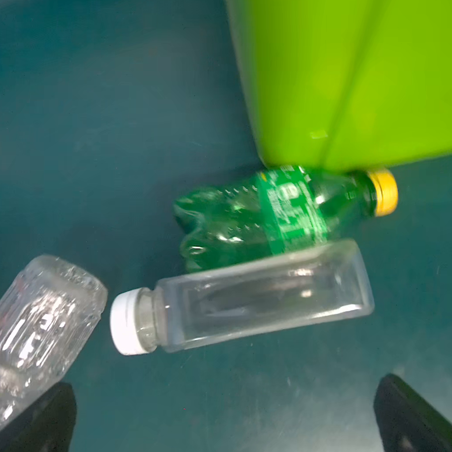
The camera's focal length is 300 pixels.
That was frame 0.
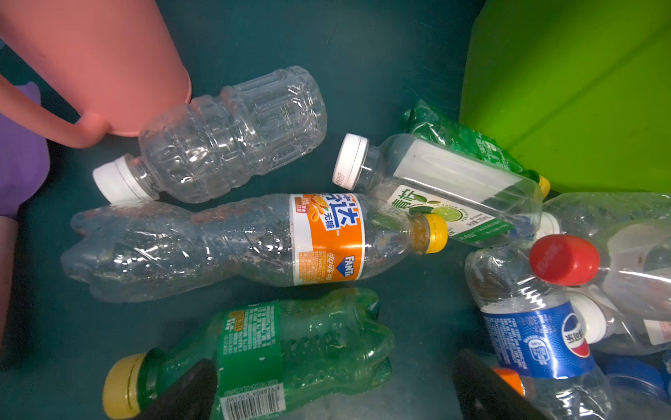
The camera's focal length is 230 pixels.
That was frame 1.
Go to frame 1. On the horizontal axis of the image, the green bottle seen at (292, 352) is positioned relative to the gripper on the left.
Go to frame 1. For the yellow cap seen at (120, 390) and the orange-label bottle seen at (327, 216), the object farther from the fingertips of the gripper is the yellow cap.
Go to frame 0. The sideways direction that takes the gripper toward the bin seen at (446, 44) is right.
